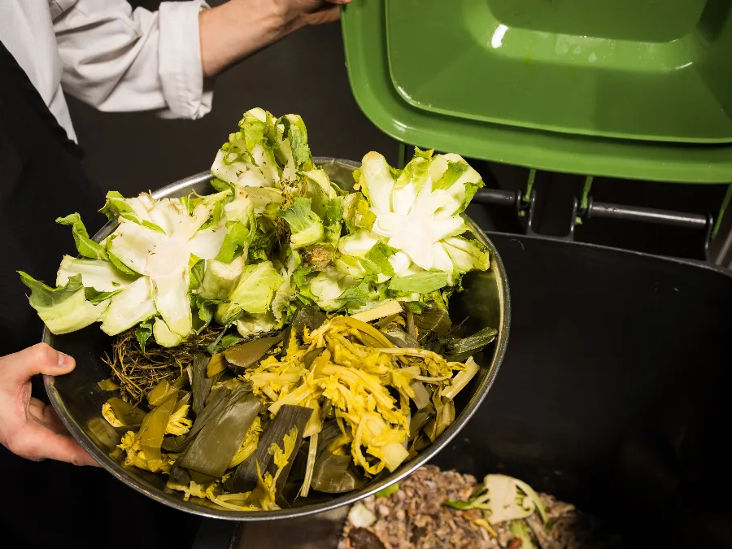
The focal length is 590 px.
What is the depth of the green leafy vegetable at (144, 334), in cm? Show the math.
Endpoints: (152, 324), (140, 350)
Physical size ≈ 3.2 cm
Apparent size = √((152 − 140)² + (350 − 324)²) = 29 px
Distance from the camera = focal length × physical size ÷ apparent size = 590 × 3.2 ÷ 29 = 65.1 cm
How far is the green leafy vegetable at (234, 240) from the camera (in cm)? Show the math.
Endpoints: (241, 223), (225, 262)
Physical size ≈ 4.6 cm
Apparent size = √((241 − 225)² + (262 − 223)²) = 42 px
Distance from the camera = focal length × physical size ÷ apparent size = 590 × 4.6 ÷ 42 = 64.6 cm
